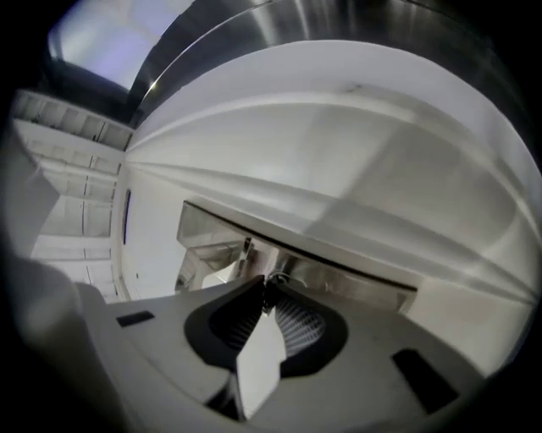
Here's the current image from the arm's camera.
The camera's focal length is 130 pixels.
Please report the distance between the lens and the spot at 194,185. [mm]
Estimated at 140mm.
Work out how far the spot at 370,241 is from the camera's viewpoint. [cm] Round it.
7cm, roughly.
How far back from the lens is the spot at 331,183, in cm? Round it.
Maybe 8cm.
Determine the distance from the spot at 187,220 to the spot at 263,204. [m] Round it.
Close to 0.15m.
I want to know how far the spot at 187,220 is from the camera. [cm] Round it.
The spot at 187,220 sits about 19cm away.
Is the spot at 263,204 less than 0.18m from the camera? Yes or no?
Yes
